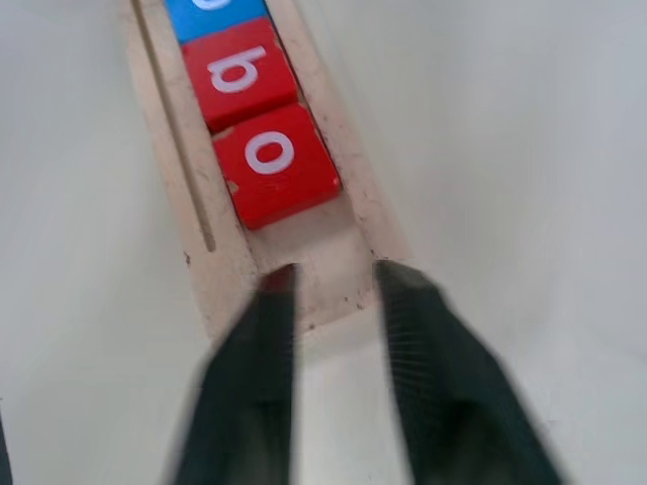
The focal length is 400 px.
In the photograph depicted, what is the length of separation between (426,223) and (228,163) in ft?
0.217

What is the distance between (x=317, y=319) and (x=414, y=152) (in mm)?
68

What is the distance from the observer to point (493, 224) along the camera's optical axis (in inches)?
5.14

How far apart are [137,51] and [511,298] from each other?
0.148 m

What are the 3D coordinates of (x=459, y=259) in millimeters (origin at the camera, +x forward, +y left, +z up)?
(129, -46, -6)

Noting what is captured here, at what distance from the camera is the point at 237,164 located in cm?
11.5

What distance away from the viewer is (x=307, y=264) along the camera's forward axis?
0.118 metres

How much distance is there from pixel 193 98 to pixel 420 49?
86 mm

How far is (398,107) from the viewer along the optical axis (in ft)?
0.473

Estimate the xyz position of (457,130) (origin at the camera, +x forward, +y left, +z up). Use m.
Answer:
(0.140, -0.049, 0.039)

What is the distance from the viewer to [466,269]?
0.419 ft

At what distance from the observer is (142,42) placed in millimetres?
136

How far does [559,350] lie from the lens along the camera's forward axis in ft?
0.390

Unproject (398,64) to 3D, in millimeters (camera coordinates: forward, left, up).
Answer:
(148, -30, 66)

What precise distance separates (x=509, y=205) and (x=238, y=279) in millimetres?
91

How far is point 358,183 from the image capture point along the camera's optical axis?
0.405 ft

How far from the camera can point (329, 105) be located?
0.430 ft

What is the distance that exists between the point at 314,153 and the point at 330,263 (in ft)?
0.106
